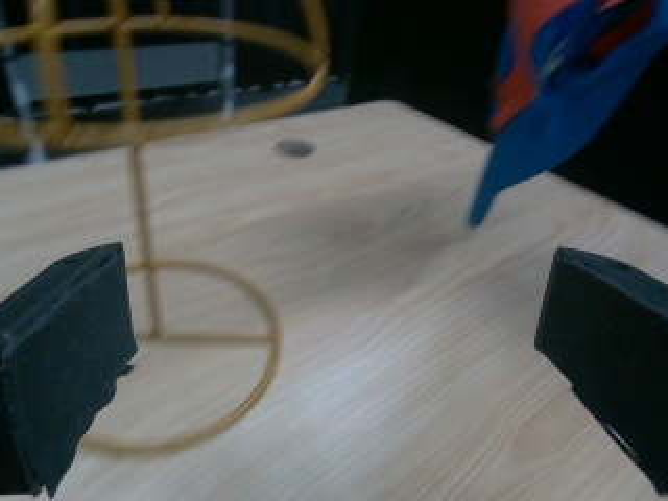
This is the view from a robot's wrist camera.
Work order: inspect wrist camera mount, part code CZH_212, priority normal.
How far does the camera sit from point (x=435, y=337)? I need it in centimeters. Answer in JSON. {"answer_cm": 33.2}
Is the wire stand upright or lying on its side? The wire stand is upright.
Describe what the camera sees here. A light wood-grain tabletop fills most of the view, with a gold-coloured wire stand on the left and a blue and red item hanging in at the upper right. Two dark gripper fingers show at the left and right edges, and the background is dark.
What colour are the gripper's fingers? The gripper's fingers are very dark, close to black.
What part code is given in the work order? The part code is CZH_212.
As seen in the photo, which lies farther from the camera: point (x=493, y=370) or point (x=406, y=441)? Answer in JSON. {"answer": "point (x=493, y=370)"}
